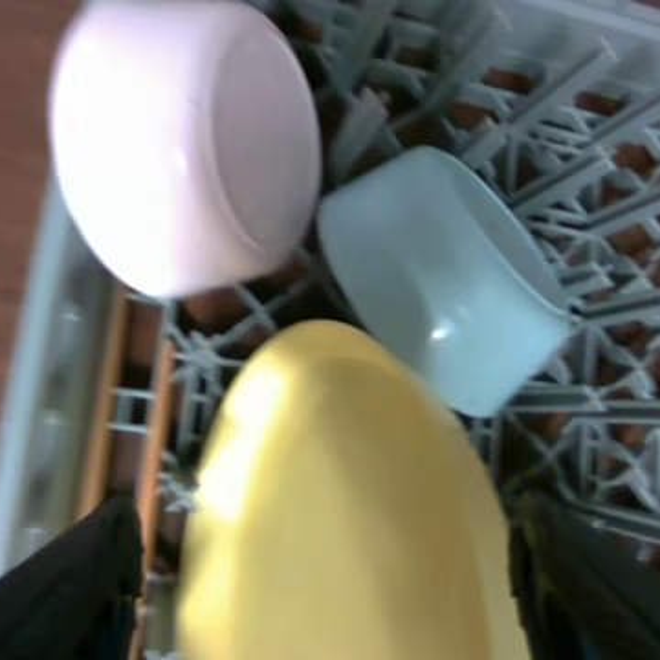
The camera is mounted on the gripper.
Q1. Calculate the end-effector-frame translation, excluding approach, that aligns the gripper with the white bowl at pixel (182, 107). Answer in centimetres. No need to be exact. Just the number. Positive means right and down.
A1. [-4, -6]

Q2. How far forward is the white bowl at pixel (182, 107), measured from the fingertips along where the gripper points in centimetres? No need to be exact. Just the number.
A2. 13

